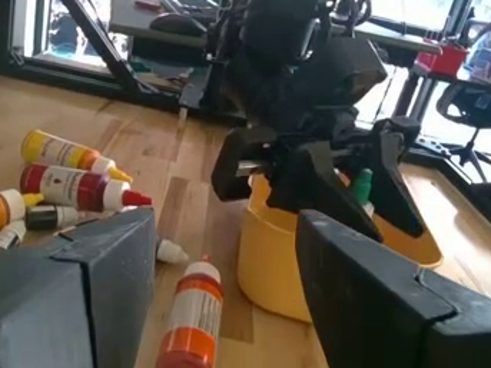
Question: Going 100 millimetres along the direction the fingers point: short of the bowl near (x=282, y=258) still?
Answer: yes

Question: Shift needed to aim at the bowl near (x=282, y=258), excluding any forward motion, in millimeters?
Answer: 57 right, then 132 down

